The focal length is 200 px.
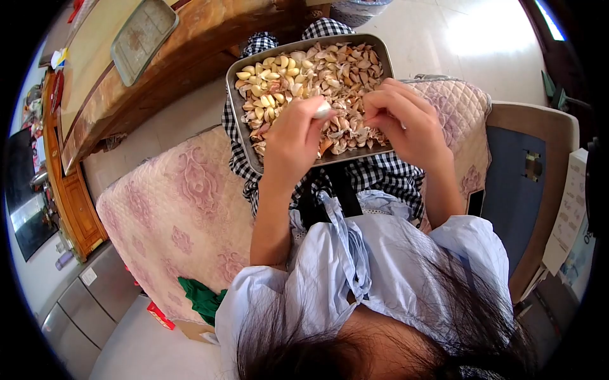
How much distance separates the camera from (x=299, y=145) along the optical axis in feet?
0.581

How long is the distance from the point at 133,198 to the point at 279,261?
592 millimetres

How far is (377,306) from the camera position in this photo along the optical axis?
0.168m

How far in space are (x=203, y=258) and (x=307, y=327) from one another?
1.756 feet

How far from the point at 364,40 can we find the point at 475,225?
31.5 centimetres

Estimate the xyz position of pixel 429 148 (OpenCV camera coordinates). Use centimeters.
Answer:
(11.3, -3.5, 14.8)

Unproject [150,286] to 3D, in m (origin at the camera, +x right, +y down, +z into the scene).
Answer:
(-0.817, 0.527, 0.698)

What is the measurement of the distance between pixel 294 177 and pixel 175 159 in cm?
40.1

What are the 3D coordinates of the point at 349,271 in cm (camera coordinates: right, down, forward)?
(4.9, 9.0, 19.3)

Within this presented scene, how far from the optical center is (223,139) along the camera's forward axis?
0.428 m

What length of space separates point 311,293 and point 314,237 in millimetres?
80

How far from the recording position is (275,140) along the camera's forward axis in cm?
17.5

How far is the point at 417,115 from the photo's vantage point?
131mm

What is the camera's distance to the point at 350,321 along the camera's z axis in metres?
0.159

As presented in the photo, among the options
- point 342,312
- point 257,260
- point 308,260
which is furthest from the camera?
point 257,260

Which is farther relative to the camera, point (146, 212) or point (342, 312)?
point (146, 212)

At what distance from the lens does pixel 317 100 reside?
0.566 ft

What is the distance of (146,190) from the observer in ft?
1.543

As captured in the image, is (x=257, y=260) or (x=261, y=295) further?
(x=257, y=260)

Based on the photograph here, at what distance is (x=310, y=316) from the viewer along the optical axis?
16.7cm

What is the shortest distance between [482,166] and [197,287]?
1.059m

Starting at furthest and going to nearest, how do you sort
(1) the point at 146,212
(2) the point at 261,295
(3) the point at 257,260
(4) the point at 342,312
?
(1) the point at 146,212, (3) the point at 257,260, (2) the point at 261,295, (4) the point at 342,312
